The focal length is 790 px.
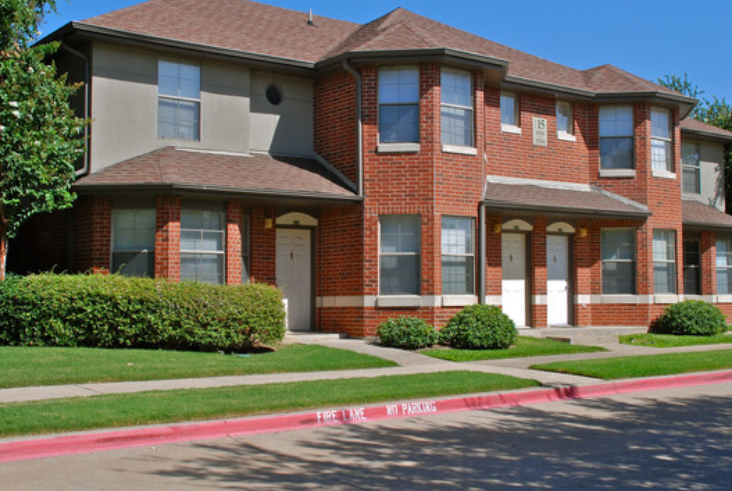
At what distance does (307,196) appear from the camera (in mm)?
16401

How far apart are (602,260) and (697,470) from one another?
14.6m

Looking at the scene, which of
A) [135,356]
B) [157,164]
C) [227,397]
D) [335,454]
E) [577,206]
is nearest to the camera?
[335,454]

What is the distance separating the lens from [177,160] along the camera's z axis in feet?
53.1

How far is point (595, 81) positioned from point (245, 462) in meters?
17.7

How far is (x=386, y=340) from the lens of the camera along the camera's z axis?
16.3 meters

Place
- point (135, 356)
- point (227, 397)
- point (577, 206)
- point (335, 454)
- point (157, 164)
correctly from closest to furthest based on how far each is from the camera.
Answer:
point (335, 454)
point (227, 397)
point (135, 356)
point (157, 164)
point (577, 206)

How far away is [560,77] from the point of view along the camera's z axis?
21.3 meters

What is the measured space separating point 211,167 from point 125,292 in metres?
3.69

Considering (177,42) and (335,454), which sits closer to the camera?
(335,454)

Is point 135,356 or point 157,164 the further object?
point 157,164

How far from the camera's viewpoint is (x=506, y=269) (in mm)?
19542

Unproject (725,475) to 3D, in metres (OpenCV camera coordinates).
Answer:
(3.03, 1.93, 6.65)

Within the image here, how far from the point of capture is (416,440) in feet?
26.8

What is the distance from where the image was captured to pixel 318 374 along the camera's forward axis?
12.3 m

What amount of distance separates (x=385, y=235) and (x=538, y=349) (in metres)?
4.06

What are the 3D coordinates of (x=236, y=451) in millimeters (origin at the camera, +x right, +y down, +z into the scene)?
(-1230, 1957, 7464)

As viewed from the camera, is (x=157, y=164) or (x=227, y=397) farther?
(x=157, y=164)

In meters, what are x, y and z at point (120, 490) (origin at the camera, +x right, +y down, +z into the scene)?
(-1.86, 1.85, 5.94)

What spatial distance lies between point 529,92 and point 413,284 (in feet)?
21.2

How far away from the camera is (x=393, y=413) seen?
9629 mm

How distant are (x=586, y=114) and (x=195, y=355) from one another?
43.0 ft

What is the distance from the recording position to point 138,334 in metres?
13.8
